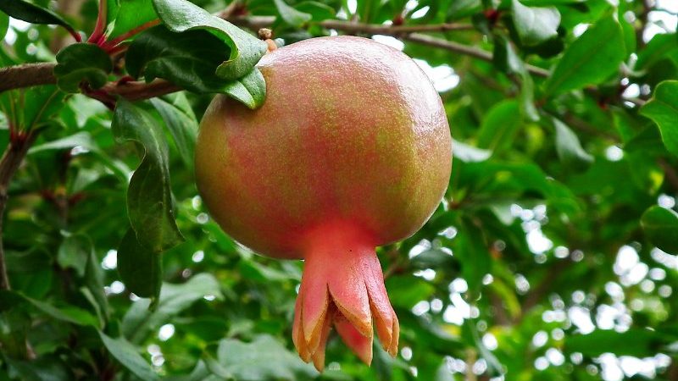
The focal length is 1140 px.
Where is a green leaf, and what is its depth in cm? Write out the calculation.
Location: (147, 180)
Edges: (132, 104), (159, 251)
Span in the image = sqrt((159 - 132)**2 + (251 - 104)**2) = 149 px
Physical span ~ 5.0 cm
Depth = focal length * physical span / span in the image = 1140 * 5.0 / 149 = 38.3 cm
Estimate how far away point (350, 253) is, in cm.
35.6
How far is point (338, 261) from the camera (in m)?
0.356
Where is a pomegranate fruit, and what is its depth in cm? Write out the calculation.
Location: (330, 176)
Edges: (319, 369), (330, 39)
Span in the image = sqrt((330 - 319)**2 + (369 - 39)**2) = 330 px
Physical span ~ 10.3 cm
Depth = focal length * physical span / span in the image = 1140 * 10.3 / 330 = 35.6 cm
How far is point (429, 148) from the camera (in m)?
0.358
